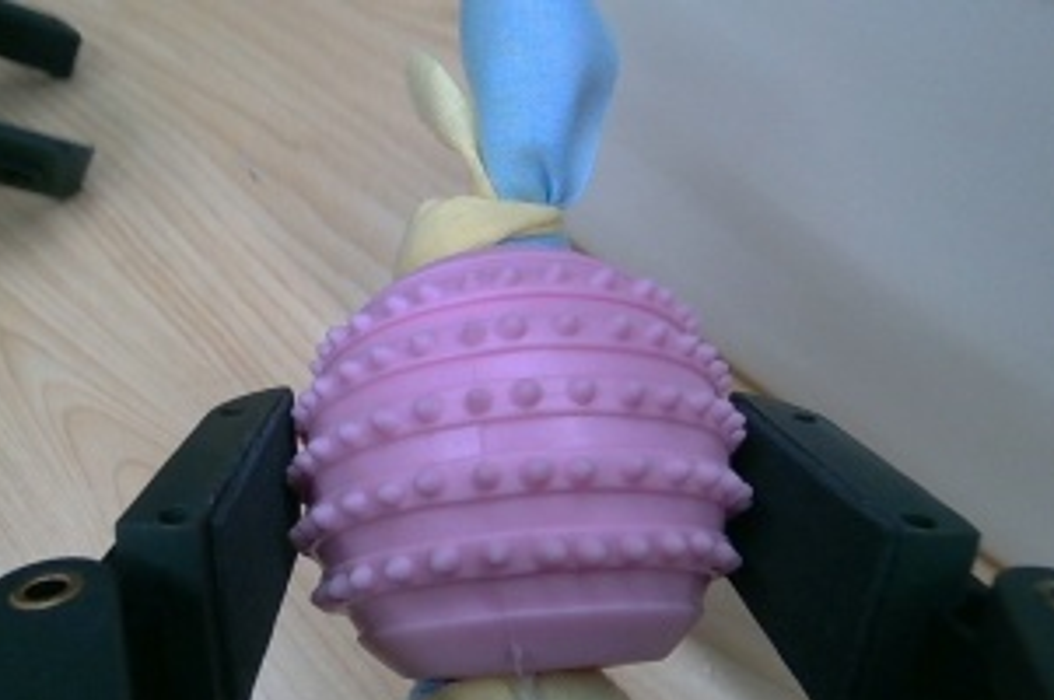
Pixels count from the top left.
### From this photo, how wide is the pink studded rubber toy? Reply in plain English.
Around 5.2cm across.

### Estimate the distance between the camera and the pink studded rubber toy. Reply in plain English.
About 7.5cm.

